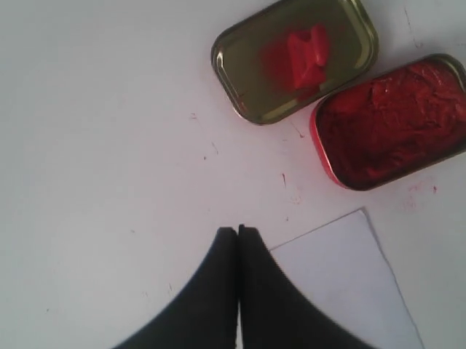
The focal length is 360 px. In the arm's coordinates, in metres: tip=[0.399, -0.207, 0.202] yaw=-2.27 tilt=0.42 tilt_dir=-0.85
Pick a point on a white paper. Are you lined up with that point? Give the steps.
White paper: at (337, 265)
Spot straight below the gripper: (218, 208)
Error right in the image ~ 0.100 m
Error up in the image ~ -0.047 m
Image right, in the arm's axes = (cos(yaw), sin(yaw)) = (cos(-2.27), sin(-2.27)) = (-0.644, -0.765)
Image up, in the arm's axes = (-sin(yaw), cos(yaw)) = (0.765, -0.644)
Move = error right * image right + error up * image up = 0.100 * (-0.644, -0.765) + (-0.047) * (0.765, -0.644) = (-0.100, -0.046) m
Target = tip + move = (0.399, -0.207) + (-0.100, -0.046) = (0.299, -0.253) m
Length of the move = sqrt((-0.100)**2 + (-0.046)**2) = 0.110 m
Lined up (within 0.02 m)? 0.110 >= 0.02, so no
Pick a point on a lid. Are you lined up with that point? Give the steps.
Lid: at (298, 50)
Spot straight below the gripper: (218, 208)
Error right in the image ~ 0.062 m
Error up in the image ~ 0.128 m
Image right, in the arm's axes = (cos(yaw), sin(yaw)) = (cos(-2.27), sin(-2.27)) = (-0.644, -0.765)
Image up, in the arm's axes = (-sin(yaw), cos(yaw)) = (0.765, -0.644)
Move = error right * image right + error up * image up = 0.062 * (-0.644, -0.765) + 0.128 * (0.765, -0.644) = (0.058, -0.130) m
Target = tip + move = (0.399, -0.207) + (0.058, -0.130) = (0.457, -0.337) m
Length of the move = sqrt(0.058**2 + (-0.130)**2) = 0.142 m
Lined up (within 0.02 m)? 0.142 >= 0.02, so no
